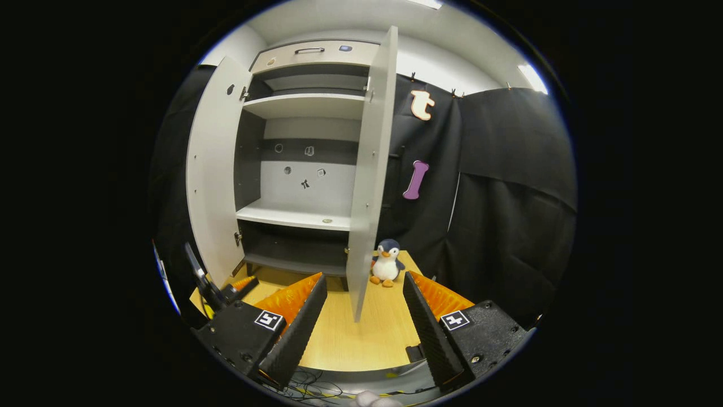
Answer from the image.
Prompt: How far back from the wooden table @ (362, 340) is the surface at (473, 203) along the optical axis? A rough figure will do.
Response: 57cm

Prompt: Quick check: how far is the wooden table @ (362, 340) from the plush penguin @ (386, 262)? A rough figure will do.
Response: 38cm

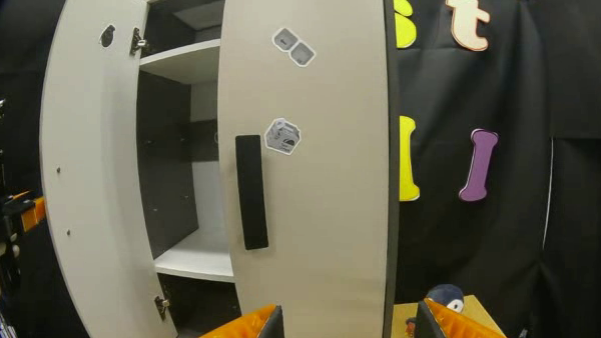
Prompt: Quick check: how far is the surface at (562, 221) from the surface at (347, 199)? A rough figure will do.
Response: 99cm

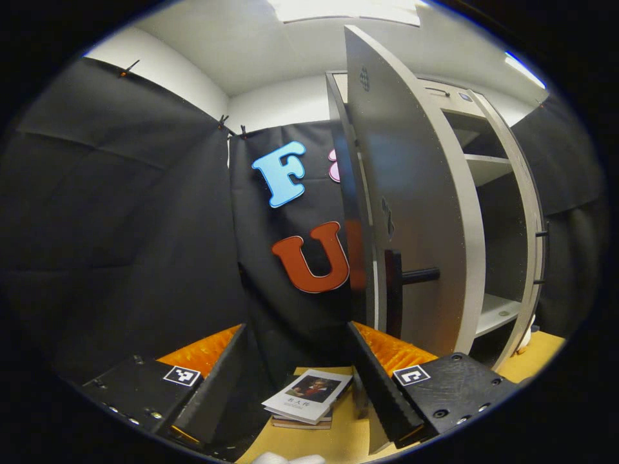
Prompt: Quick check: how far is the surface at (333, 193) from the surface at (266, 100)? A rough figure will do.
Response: 123cm

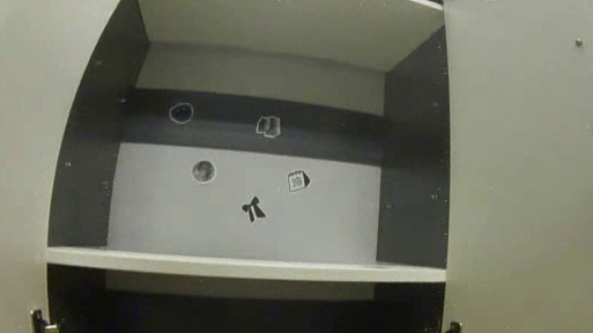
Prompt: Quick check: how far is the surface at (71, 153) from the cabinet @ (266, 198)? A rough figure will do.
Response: 35cm

